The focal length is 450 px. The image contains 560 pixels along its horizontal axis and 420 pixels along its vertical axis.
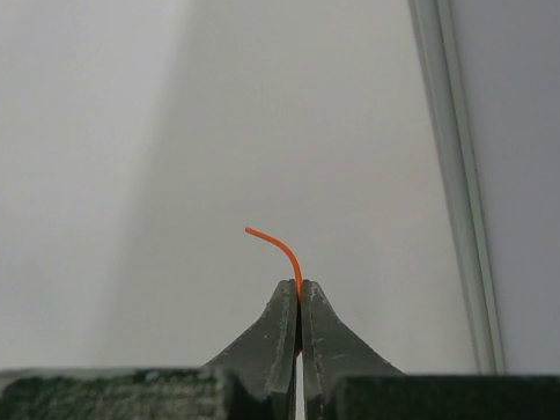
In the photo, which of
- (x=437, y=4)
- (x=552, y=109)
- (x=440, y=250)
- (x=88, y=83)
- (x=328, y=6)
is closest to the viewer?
(x=552, y=109)

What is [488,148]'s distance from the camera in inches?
16.77

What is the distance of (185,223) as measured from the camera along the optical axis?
564 mm

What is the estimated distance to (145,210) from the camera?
0.561m

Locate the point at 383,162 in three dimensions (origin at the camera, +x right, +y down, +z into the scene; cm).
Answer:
(12.0, -5.4, 52.3)

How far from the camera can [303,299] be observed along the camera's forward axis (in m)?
0.123

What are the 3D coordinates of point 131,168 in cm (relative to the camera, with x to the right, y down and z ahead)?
(-17.3, -4.8, 54.2)

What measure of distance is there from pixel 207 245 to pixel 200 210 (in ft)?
0.159

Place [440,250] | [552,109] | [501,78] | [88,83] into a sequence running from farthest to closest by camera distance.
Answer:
[440,250] > [88,83] > [501,78] > [552,109]

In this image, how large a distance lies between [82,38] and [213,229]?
24.9 cm

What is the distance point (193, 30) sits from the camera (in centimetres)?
48.4

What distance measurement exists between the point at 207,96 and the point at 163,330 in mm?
322

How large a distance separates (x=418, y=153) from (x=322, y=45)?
16.0 cm

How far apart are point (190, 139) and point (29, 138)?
18.6cm

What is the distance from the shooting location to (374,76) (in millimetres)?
489

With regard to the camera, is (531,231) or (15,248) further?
(15,248)

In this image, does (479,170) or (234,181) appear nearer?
(479,170)

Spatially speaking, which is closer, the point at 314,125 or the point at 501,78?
the point at 501,78

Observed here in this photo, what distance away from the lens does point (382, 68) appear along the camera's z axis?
0.485 metres

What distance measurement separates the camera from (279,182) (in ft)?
1.769

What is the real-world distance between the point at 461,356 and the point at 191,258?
40.0cm

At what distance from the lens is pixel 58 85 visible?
51.3 centimetres

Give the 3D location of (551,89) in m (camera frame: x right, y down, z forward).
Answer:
(0.175, -0.078, 0.286)
